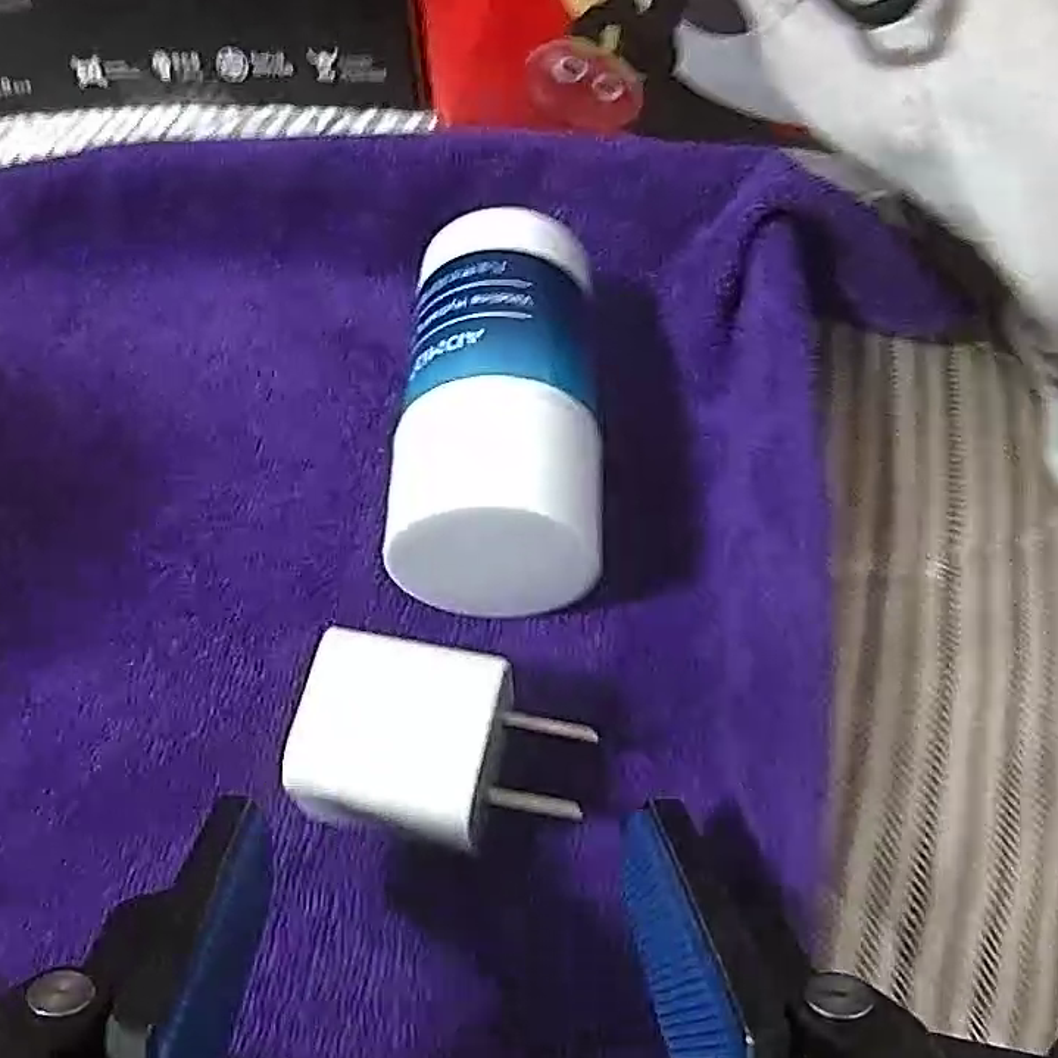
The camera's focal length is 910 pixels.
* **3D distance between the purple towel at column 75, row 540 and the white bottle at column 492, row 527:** 9.7 centimeters.
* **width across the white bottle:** 3.2 centimeters.
